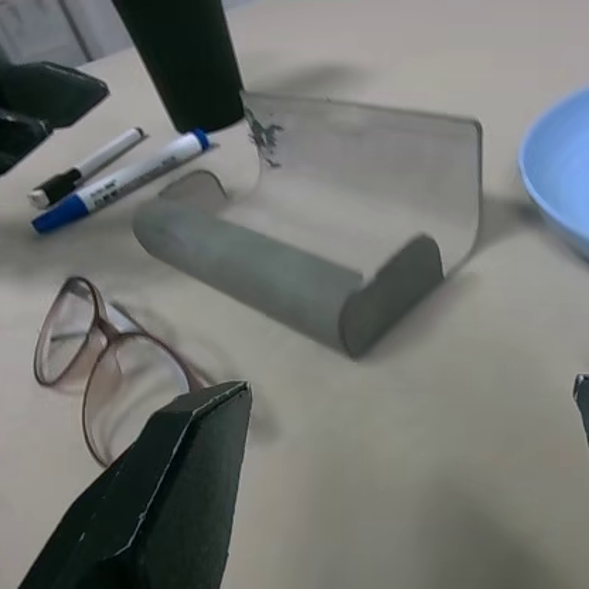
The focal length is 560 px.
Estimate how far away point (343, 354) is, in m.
0.202
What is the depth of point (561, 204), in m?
0.231
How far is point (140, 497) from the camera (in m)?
0.064
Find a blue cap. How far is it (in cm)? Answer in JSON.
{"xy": [71, 208], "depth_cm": 33.3}
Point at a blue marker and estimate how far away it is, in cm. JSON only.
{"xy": [112, 187], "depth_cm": 34.7}
